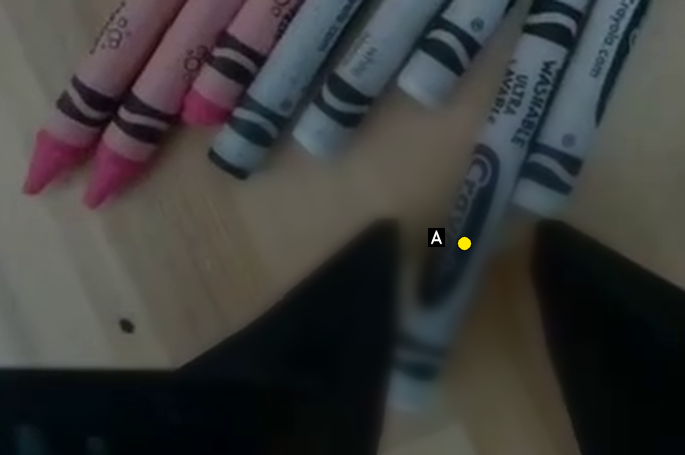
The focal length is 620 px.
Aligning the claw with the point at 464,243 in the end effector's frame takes 3 mm left and 9 mm up.
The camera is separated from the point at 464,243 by 93 mm.
